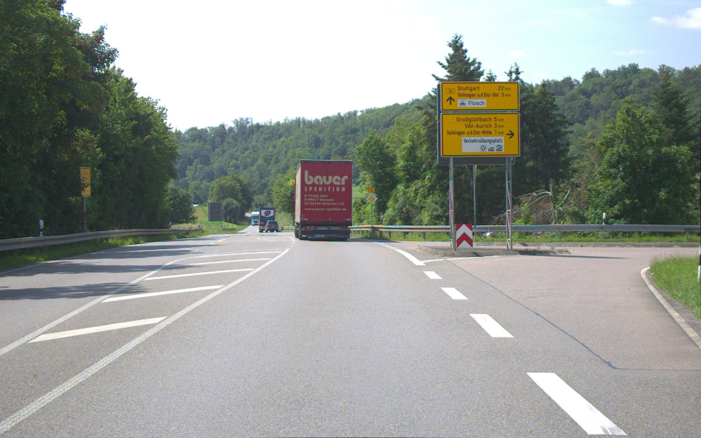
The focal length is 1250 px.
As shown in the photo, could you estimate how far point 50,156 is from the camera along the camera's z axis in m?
44.3

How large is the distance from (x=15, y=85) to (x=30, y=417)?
36.0 meters

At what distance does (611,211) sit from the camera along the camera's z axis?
65.8 m

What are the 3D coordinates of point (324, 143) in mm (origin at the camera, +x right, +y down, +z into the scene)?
(-1169, -3392, 60231)

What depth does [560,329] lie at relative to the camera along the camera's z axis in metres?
15.2

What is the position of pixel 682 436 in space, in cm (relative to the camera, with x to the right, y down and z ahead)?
(221, 146, 827)

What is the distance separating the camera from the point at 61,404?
366 inches

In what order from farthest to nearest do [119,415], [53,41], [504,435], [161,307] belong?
[53,41], [161,307], [119,415], [504,435]

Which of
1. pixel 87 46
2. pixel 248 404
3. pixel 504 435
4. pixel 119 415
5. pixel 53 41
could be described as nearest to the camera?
pixel 504 435

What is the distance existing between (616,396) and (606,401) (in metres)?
0.34

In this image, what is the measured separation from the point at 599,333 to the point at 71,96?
39825mm

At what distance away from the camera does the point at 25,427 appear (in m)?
8.31

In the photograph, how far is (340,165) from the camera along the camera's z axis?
60346 mm

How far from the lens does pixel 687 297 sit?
21031mm

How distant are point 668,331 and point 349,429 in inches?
307

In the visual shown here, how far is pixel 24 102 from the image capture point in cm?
4291

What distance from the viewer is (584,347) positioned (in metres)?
13.3

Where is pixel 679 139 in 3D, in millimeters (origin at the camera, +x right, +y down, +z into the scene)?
(20130, -4523, 75989)

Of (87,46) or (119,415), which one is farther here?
(87,46)

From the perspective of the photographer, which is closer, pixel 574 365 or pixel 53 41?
pixel 574 365

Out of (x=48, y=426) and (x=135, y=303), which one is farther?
(x=135, y=303)

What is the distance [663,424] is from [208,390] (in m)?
3.64

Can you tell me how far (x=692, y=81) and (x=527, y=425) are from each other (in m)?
72.3
